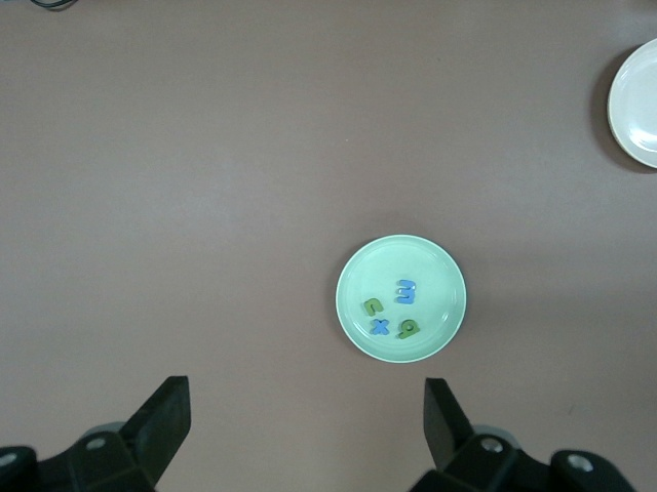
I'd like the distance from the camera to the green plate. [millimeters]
That's 632 mm.
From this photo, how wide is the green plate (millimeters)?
Just about 199 mm.
